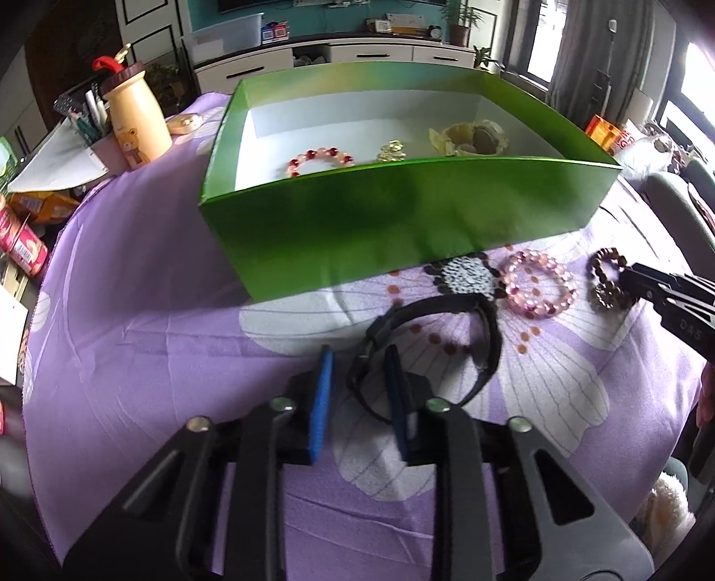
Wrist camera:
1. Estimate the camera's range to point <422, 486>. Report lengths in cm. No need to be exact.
That's 10 cm.
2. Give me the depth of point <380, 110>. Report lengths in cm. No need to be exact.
Its depth is about 26 cm.
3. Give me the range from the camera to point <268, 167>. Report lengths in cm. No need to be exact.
22 cm.
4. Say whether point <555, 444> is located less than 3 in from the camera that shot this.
No
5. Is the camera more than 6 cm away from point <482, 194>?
Yes
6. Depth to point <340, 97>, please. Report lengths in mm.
Somewhere near 239 mm.
